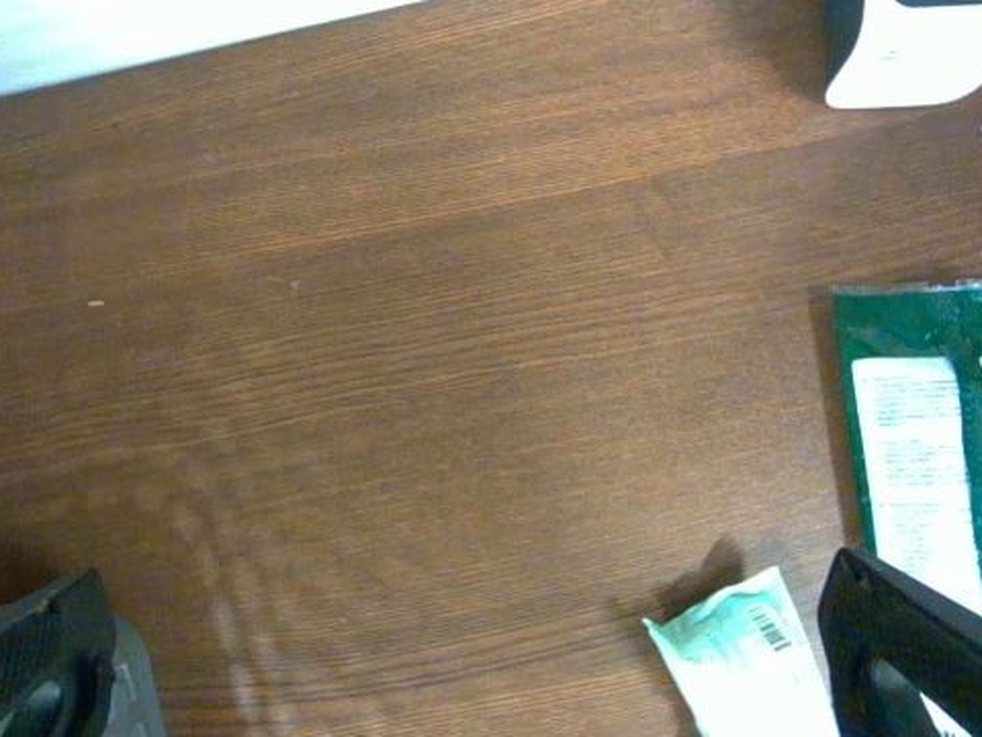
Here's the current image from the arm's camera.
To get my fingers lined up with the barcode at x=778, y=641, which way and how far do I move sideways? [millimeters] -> Right: 170 millimeters
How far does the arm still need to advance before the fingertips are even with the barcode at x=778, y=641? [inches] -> About 6.8 inches
